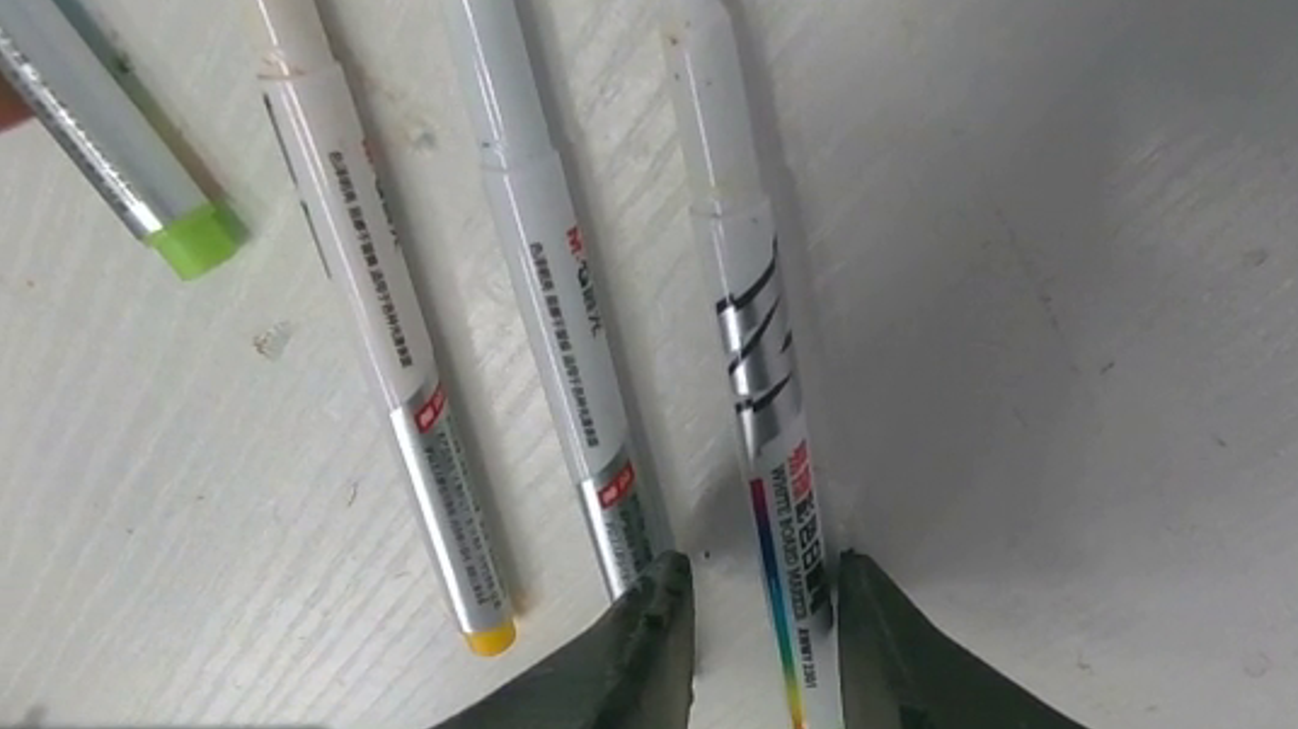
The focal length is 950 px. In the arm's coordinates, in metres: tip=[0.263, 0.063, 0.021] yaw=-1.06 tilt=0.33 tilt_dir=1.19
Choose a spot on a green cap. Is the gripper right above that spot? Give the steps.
Green cap: at (204, 236)
Spot straight below the gripper: (767, 571)
Gap right in the picture ≈ -0.080 m
Gap up in the picture ≈ 0.051 m
Picture right, in the arm's axes = (cos(yaw), sin(yaw)) = (cos(-1.06), sin(-1.06)) = (0.489, -0.872)
Picture up, in the arm's axes = (-sin(yaw), cos(yaw)) = (0.872, 0.489)
Move = gap right · picture right + gap up · picture up = -0.080 · (0.489, -0.872) + 0.051 · (0.872, 0.489) = (0.005, 0.095) m
Target = tip + move = (0.263, 0.063) + (0.005, 0.095) = (0.268, 0.158) m
Length of the move = √(0.005² + 0.095²) = 0.095 m
Lined up (within 0.02 m)? 0.095 ≥ 0.02, so no
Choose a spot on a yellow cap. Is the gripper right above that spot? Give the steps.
Yellow cap: at (490, 645)
Spot straight below the gripper: (767, 571)
Gap right in the picture ≈ -0.050 m
Gap up in the picture ≈ -0.024 m
Picture right, in the arm's axes = (cos(yaw), sin(yaw)) = (cos(-1.06), sin(-1.06)) = (0.489, -0.872)
Picture up, in the arm's axes = (-sin(yaw), cos(yaw)) = (0.872, 0.489)
Move = gap right · picture right + gap up · picture up = -0.050 · (0.489, -0.872) + (-0.024) · (0.872, 0.489) = (-0.045, 0.032) m
Target = tip + move = (0.263, 0.063) + (-0.045, 0.032) = (0.218, 0.095) m
Length of the move = √((-0.045)² + 0.032²) = 0.055 m
Lined up (within 0.02 m)? 0.055 ≥ 0.02, so no
